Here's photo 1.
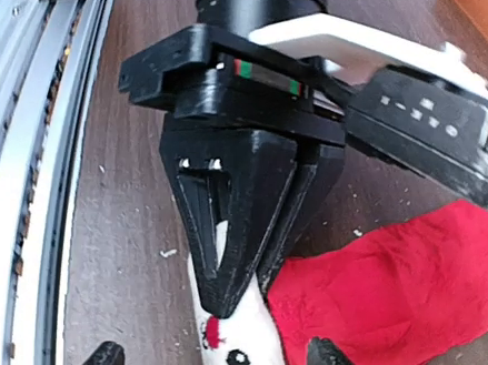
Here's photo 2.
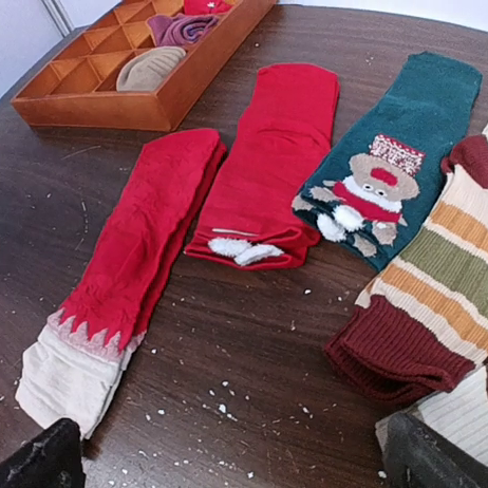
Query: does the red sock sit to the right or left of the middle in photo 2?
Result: left
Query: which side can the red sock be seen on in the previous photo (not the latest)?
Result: right
